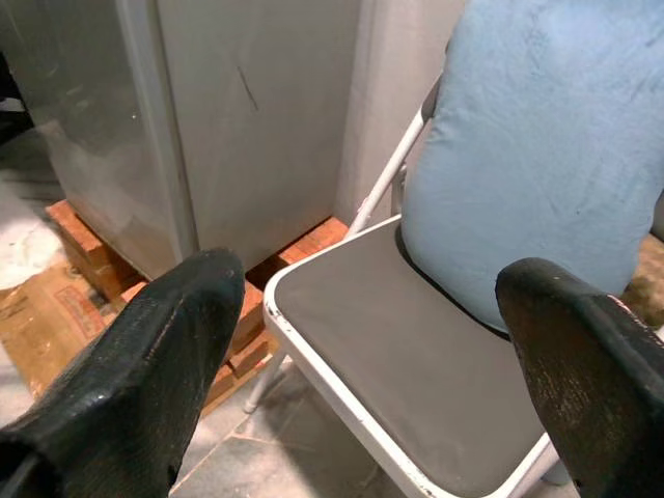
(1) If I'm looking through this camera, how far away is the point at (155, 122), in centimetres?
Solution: 50.3 centimetres.
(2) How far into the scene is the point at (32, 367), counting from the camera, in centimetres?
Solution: 85.2 centimetres.
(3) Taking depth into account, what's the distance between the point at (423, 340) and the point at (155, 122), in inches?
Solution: 16.5 inches.
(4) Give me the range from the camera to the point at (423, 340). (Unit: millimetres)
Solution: 504 millimetres.
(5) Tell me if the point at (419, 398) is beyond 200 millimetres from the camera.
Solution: Yep.
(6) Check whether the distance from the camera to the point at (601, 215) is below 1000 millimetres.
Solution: Yep.
